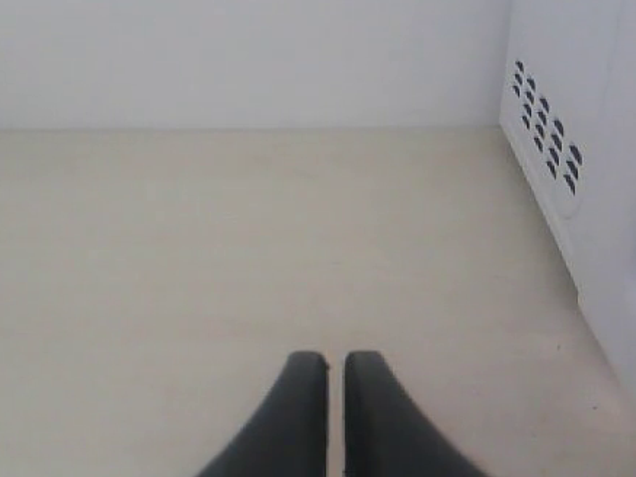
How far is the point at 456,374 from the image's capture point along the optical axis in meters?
0.391

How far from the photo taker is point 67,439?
0.360 m

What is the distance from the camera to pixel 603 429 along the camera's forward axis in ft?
1.157

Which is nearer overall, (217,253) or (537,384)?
(537,384)

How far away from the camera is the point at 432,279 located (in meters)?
0.466

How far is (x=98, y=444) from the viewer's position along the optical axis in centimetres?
35.8

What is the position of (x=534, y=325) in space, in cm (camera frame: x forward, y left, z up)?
(42.4, -12.9, -5.2)

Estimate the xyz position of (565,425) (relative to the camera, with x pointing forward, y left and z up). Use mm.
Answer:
(356, -124, -93)

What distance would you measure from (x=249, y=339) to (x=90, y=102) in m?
0.349

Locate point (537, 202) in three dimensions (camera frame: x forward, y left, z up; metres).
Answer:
(0.500, -0.154, 0.025)

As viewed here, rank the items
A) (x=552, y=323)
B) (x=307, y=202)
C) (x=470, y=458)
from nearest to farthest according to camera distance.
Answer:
(x=470, y=458)
(x=552, y=323)
(x=307, y=202)

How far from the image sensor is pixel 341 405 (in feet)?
0.360

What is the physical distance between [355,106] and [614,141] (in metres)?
0.320

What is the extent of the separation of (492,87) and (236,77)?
0.750 feet

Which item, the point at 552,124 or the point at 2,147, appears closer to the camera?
the point at 552,124

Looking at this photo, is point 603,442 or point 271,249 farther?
point 271,249

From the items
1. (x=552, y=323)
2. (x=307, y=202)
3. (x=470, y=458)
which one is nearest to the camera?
(x=470, y=458)

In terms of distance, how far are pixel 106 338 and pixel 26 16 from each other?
34.0cm

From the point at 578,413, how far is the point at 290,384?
0.984ft

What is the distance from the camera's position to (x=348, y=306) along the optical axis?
44.5 centimetres

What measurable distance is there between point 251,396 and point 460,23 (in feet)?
1.247

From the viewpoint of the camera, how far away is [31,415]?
14.78 inches

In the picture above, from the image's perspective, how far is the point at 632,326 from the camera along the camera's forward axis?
0.355 m
